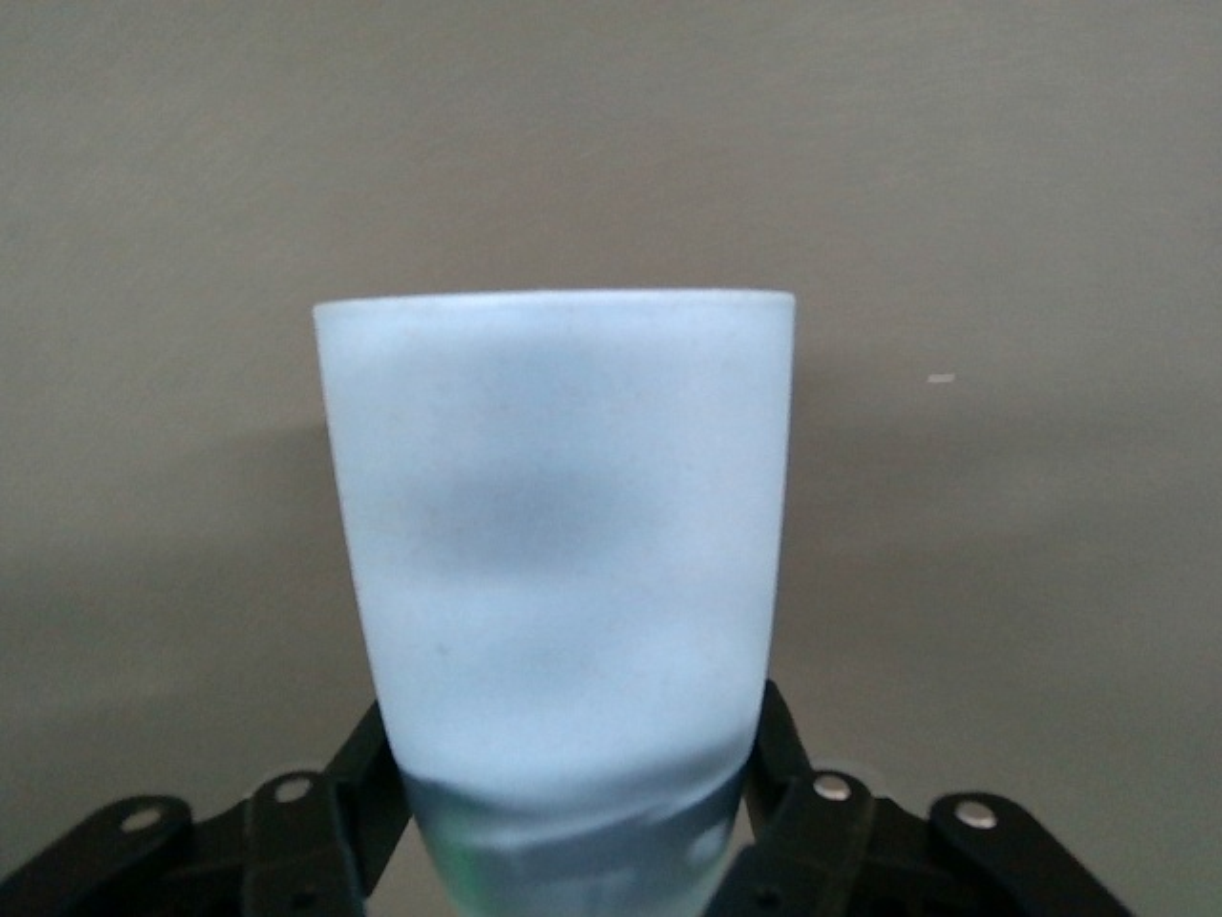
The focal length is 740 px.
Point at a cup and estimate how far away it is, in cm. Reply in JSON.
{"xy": [558, 457], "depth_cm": 10.1}
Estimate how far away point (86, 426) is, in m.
0.24
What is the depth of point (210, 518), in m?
0.25
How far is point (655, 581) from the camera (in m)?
0.11
